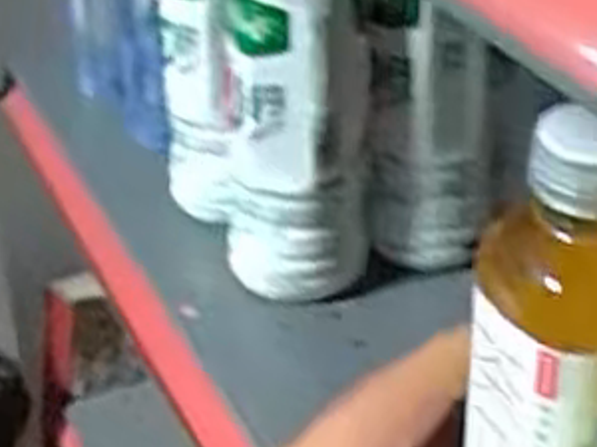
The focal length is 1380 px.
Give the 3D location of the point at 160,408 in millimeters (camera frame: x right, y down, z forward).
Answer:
(-110, 148, 1126)

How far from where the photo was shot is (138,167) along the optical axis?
0.814 meters

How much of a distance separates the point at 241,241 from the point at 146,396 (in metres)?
0.503

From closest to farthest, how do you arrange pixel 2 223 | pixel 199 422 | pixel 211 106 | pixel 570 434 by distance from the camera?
pixel 570 434
pixel 199 422
pixel 211 106
pixel 2 223

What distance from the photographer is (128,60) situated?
796 mm

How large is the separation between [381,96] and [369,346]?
4.56 inches

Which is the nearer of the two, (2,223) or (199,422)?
(199,422)

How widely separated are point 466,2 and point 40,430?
34.86 inches

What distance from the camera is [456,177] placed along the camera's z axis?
0.648m

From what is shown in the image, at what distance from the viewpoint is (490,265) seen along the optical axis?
43.8 cm

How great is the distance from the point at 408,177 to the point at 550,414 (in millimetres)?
257

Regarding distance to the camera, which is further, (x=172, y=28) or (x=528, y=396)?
(x=172, y=28)

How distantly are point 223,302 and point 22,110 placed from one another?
26.0 cm

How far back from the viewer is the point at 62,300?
1.094 metres

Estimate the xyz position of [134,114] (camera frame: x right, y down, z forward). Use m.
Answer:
(-0.095, -0.064, 0.813)

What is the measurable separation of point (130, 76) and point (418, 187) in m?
0.221

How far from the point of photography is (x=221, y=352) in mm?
653

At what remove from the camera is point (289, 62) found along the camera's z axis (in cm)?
59.0

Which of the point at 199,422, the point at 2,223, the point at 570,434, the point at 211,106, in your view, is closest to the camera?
the point at 570,434

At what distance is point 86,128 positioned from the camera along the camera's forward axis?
2.798 ft

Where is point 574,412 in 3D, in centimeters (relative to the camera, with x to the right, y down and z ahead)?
(8.2, 5.6, 40.5)

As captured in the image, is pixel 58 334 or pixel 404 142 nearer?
pixel 404 142

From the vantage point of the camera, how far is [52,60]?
86.7 cm
